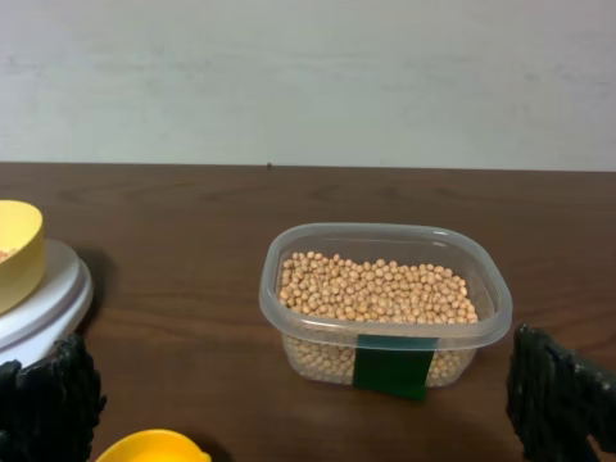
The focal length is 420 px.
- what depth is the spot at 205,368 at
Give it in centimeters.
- 30.1 cm
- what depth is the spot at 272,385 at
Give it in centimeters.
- 29.0 cm
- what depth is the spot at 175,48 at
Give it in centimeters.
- 52.9 cm
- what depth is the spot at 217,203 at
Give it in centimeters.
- 51.9 cm
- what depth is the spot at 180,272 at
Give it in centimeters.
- 39.7 cm
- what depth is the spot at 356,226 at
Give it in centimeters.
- 33.1 cm
